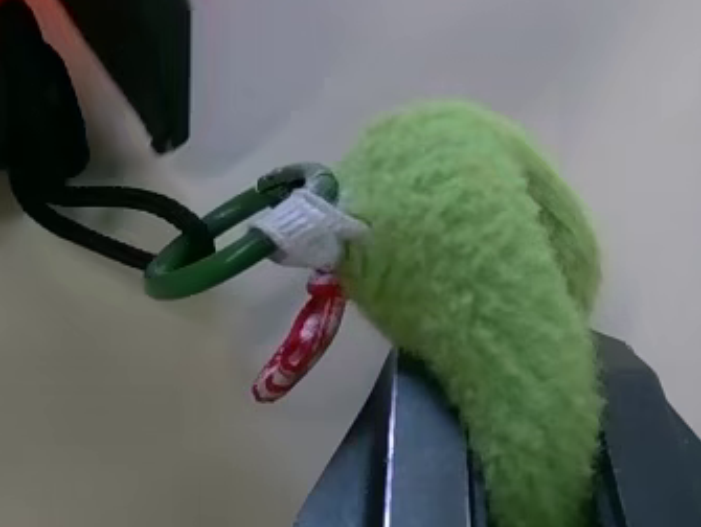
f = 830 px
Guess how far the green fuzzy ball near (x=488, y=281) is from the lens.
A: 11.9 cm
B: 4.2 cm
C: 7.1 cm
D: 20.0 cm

C: 7.1 cm

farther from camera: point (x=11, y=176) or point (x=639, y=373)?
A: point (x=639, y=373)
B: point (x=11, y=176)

B: point (x=11, y=176)

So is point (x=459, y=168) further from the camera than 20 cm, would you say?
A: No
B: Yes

A: No

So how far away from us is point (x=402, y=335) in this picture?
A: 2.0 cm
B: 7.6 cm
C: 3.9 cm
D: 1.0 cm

B: 7.6 cm

